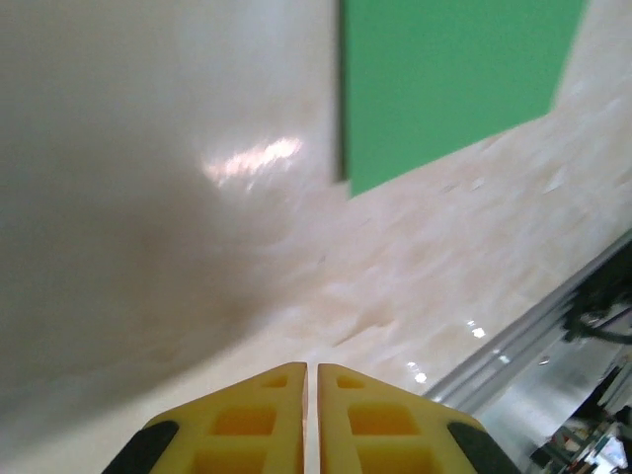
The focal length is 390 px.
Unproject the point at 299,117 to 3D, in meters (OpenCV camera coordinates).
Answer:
(-0.002, -0.025, 0.079)

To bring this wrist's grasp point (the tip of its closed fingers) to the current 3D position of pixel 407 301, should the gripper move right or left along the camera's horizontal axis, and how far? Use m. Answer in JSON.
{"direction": "right", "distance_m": 0.035}

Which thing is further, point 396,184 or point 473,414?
point 473,414

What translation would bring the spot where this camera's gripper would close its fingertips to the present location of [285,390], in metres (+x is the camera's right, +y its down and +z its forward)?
(-0.005, -0.005, -0.018)

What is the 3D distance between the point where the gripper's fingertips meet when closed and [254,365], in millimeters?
22

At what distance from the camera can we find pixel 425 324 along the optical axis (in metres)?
0.160

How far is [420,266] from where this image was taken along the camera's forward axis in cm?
13.6

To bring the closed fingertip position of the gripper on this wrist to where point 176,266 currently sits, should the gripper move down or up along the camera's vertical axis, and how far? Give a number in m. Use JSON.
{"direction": "up", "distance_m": 0.029}

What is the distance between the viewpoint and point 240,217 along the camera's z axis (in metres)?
0.082

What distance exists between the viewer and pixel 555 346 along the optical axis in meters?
0.334

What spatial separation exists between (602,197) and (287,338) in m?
0.215

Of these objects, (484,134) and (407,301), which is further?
(407,301)

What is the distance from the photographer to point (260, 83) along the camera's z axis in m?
0.071

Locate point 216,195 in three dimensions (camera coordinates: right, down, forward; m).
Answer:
(-0.018, -0.009, 0.076)

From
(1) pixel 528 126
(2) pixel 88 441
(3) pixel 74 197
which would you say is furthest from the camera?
(1) pixel 528 126

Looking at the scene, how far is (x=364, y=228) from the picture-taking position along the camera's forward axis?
4.26 inches

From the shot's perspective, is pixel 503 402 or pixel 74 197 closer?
pixel 74 197

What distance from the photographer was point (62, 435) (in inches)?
3.22

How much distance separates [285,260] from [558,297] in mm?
255

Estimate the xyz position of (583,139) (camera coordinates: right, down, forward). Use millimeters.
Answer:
(119, -44, 166)

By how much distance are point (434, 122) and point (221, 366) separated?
8.6 centimetres

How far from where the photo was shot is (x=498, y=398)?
11.97 inches

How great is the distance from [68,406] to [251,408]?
4.0 centimetres

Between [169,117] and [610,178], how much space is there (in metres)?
0.242

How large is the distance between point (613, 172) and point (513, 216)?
0.328 feet

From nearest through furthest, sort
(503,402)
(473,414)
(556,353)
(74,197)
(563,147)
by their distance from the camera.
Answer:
(74,197) < (563,147) < (473,414) < (503,402) < (556,353)

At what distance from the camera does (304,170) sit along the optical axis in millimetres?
86
